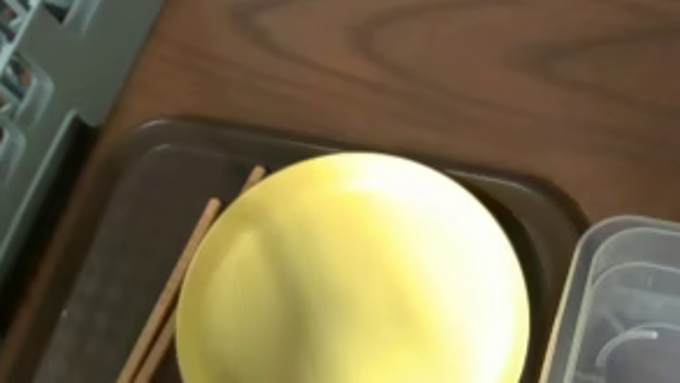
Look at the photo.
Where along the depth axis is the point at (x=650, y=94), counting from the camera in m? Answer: Its depth is about 0.44 metres.
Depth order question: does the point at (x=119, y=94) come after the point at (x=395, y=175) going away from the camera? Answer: Yes
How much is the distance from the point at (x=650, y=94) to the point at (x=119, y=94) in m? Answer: Estimated: 0.33 metres.
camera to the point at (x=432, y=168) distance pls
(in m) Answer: It's 0.42 metres away.
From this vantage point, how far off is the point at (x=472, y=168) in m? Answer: Approximately 0.44 metres.
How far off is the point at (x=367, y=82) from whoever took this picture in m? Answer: Depth: 0.48 metres.
